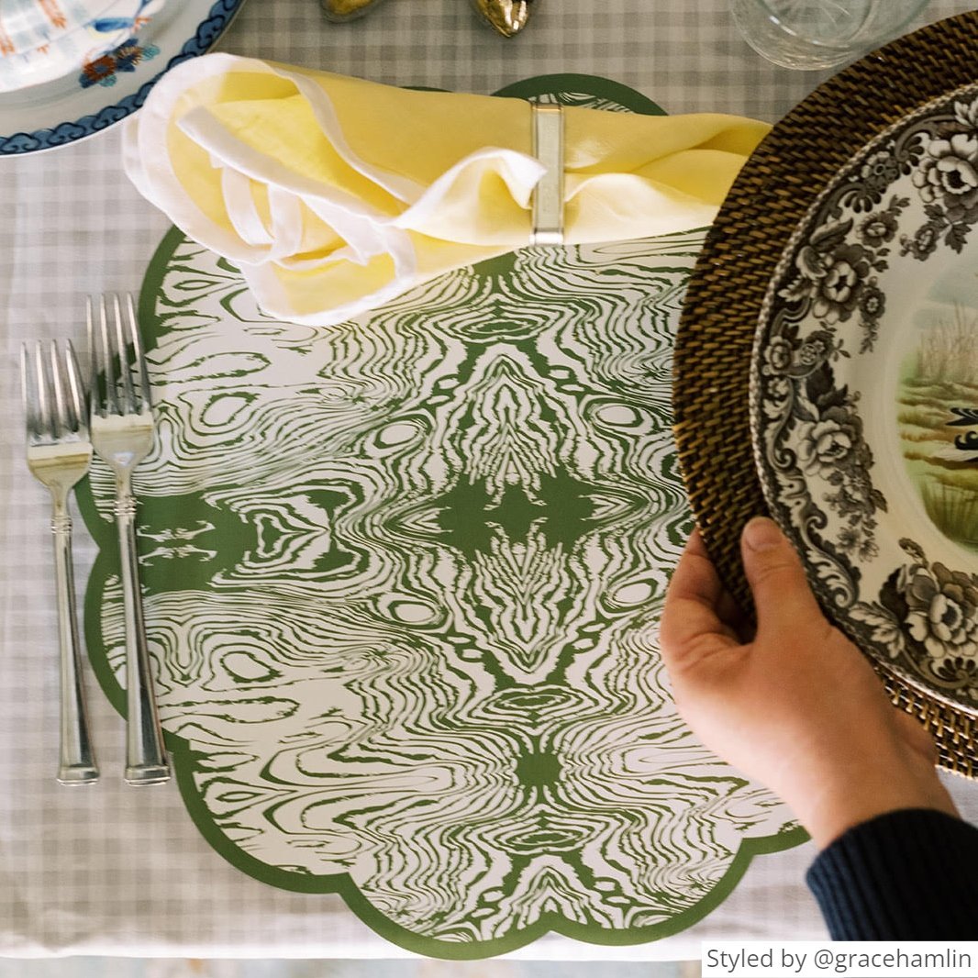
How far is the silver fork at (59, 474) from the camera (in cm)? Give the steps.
Endpoints: (51, 339), (81, 783)
Actual size ≈ 27.8 cm
Apparent size = √((81 − 51)² + (783 − 339)²) = 445 px
Focal length ≈ 900 px
Depth = focal length × actual size ÷ apparent size = 900 × 27.8 ÷ 445 = 56.2 cm
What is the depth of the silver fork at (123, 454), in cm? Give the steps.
Endpoints: (116, 293), (138, 783)
Actual size ≈ 30.6 cm
Apparent size = √((138 − 116)² + (783 − 293)²) = 490 px
Depth = focal length × actual size ÷ apparent size = 900 × 30.6 ÷ 490 = 56.2 cm
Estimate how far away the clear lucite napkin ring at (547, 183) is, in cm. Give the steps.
Endpoints: (549, 103), (547, 245)
Actual size ≈ 8.0 cm
Apparent size = √((549 − 547)² + (245 − 103)²) = 142 px
Depth = focal length × actual size ÷ apparent size = 900 × 8.0 ÷ 142 = 50.7 cm
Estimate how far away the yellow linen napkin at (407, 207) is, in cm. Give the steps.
Endpoints: (123, 143), (716, 216)
Actual size ≈ 33.5 cm
Apparent size = √((716 − 123)² + (216 − 143)²) = 597 px
Depth = focal length × actual size ÷ apparent size = 900 × 33.5 ÷ 597 = 50.5 cm
